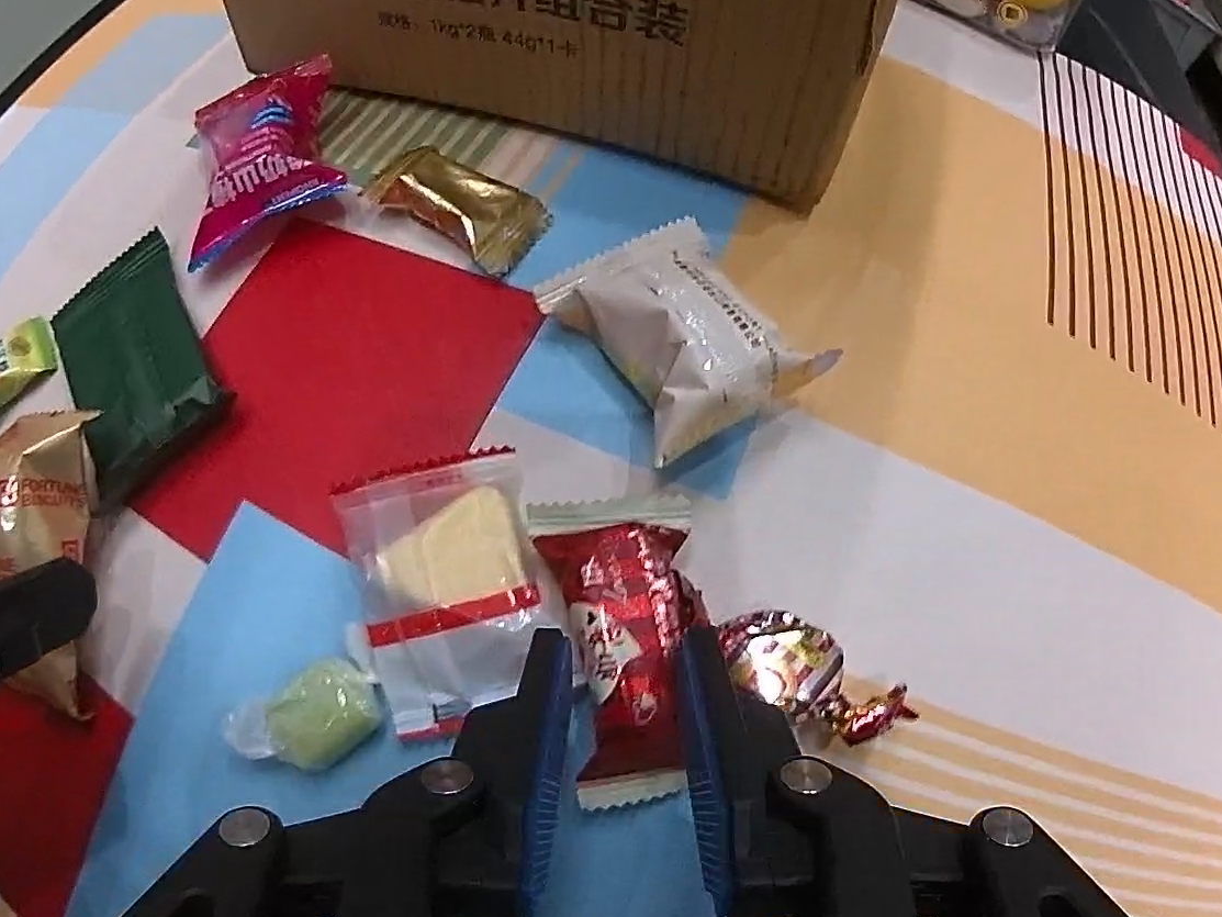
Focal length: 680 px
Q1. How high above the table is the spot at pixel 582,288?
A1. 1.9cm

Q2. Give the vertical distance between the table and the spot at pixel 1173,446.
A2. 0.0cm

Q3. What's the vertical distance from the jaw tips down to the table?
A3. 1.8cm

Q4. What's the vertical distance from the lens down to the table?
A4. 15.2cm

